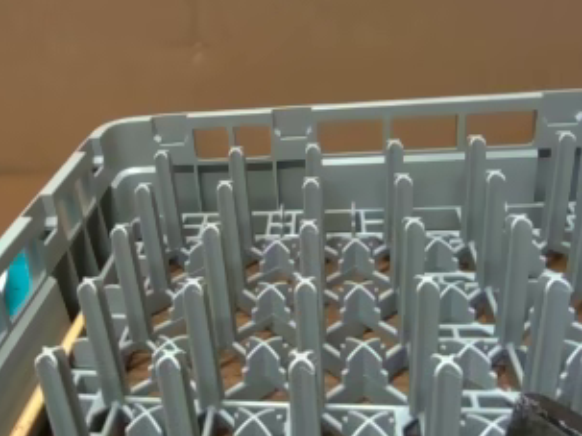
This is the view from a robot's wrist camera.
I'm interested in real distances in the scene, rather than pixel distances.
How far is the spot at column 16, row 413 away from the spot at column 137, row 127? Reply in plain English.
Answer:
The spot at column 16, row 413 and the spot at column 137, row 127 are 24.3 cm apart.
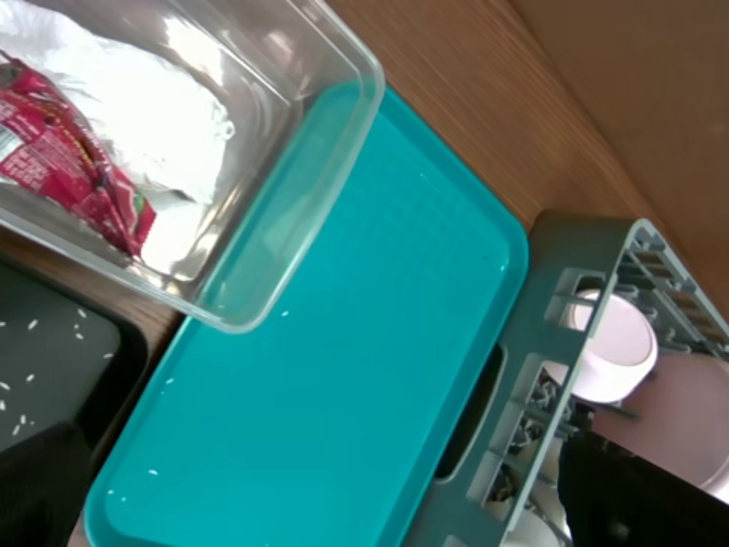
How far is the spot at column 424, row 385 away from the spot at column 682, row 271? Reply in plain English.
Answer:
The spot at column 424, row 385 and the spot at column 682, row 271 are 31.9 cm apart.
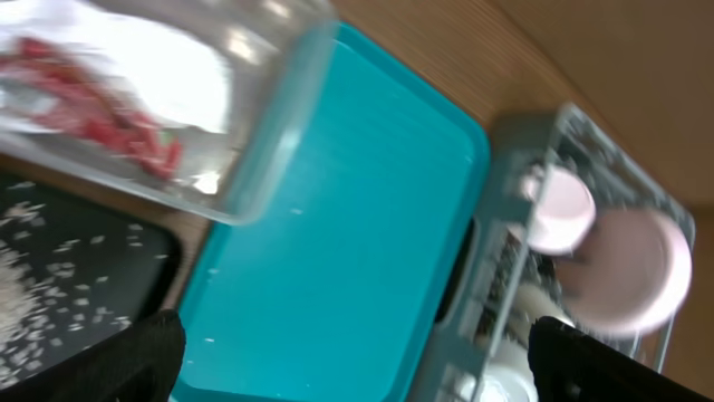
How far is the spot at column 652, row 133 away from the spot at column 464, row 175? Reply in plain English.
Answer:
The spot at column 652, row 133 and the spot at column 464, row 175 are 44.1 cm apart.
